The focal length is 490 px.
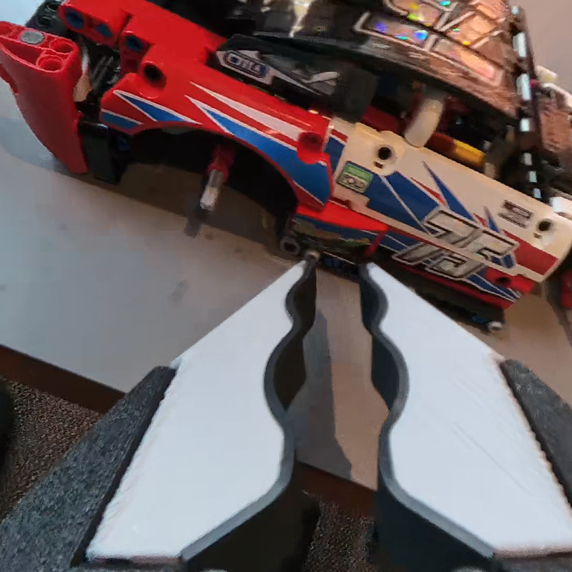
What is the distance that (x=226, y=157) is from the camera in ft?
0.575

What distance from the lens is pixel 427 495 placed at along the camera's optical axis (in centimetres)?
6.6

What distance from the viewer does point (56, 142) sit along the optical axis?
0.553 feet

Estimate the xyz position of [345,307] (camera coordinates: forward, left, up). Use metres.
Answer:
(0.183, -0.024, -0.009)

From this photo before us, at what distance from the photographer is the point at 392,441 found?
7.6 cm

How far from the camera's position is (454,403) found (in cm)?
8.2

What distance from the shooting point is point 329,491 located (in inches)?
6.12

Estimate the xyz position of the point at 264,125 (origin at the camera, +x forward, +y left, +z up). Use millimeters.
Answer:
(151, 5, 47)

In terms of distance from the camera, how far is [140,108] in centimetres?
15.1

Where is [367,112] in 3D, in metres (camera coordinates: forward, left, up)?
(0.164, -0.029, 0.056)

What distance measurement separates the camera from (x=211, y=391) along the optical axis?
0.295 ft

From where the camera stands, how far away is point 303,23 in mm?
149
